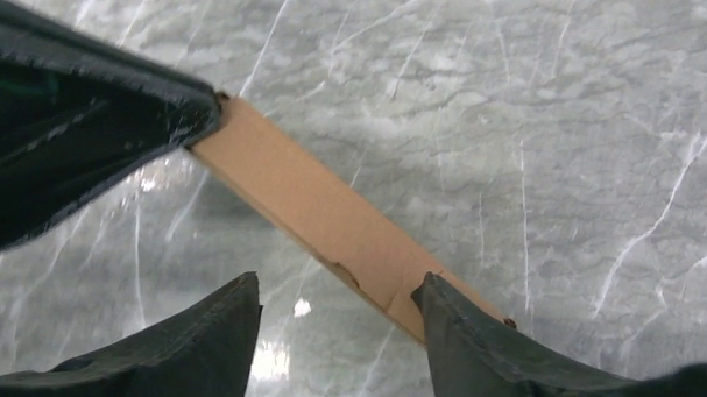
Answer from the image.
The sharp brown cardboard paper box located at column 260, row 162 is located 5 centimetres from the end effector's fingertips.
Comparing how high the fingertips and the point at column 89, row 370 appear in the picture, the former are higher.
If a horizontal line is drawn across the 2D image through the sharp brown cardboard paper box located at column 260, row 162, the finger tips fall below it.
